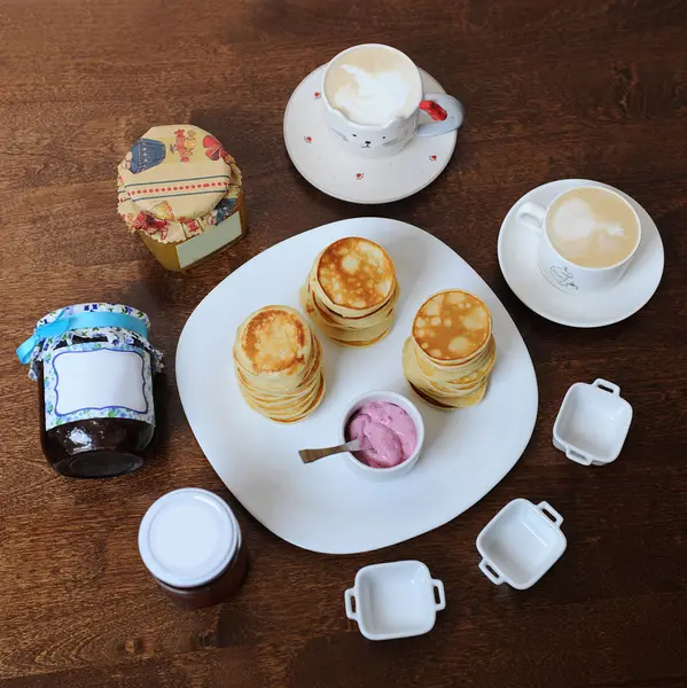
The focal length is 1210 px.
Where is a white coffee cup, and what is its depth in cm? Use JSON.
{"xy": [396, 122], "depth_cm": 97.5}
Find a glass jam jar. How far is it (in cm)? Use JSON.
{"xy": [93, 388], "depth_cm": 88.9}
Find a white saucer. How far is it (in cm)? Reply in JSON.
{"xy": [356, 169], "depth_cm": 101.5}
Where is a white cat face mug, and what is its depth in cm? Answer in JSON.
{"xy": [382, 101], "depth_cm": 99.3}
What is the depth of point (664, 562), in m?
0.920
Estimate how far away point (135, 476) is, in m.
0.945
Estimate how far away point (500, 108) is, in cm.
105.6
